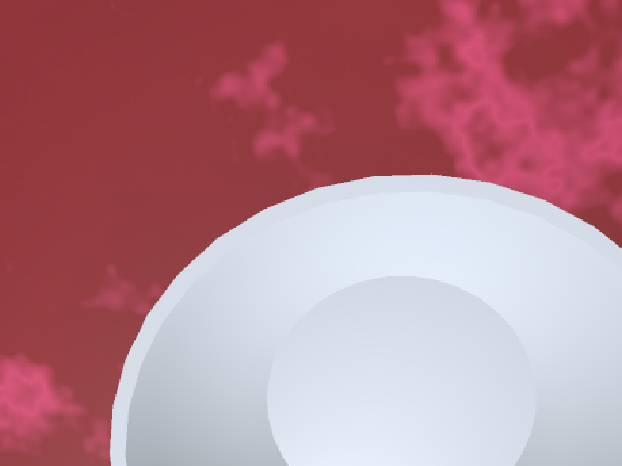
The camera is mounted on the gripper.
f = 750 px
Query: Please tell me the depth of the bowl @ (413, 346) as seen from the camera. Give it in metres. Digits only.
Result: 0.164
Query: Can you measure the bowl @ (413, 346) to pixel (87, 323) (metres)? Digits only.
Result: 0.074
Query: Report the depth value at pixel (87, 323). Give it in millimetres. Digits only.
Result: 172
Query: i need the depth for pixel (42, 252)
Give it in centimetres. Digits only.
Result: 16.8
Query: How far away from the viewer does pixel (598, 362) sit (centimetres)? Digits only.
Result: 15.1
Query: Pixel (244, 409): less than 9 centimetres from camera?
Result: Nope
